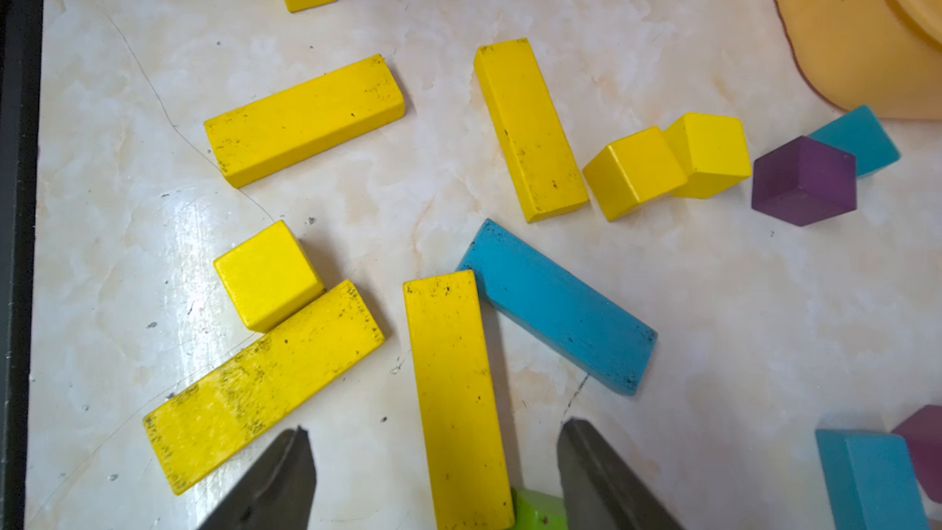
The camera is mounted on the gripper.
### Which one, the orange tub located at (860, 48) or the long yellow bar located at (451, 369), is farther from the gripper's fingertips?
orange tub

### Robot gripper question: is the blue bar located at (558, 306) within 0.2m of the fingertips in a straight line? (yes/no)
Yes.

